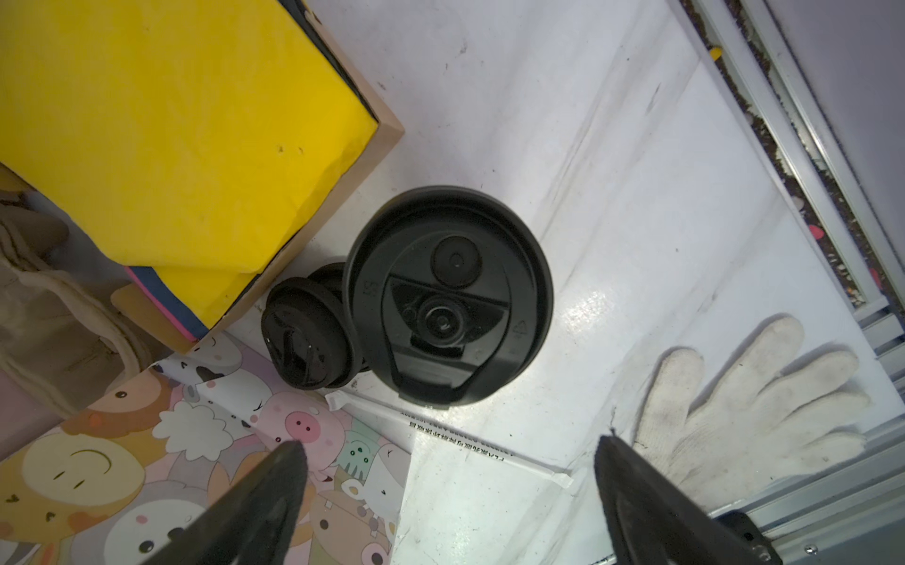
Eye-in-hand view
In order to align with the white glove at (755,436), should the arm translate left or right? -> right
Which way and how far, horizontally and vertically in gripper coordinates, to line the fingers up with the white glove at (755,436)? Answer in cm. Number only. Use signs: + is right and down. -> [25.2, 13.8]
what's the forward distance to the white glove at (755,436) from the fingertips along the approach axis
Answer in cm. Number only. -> 10.9
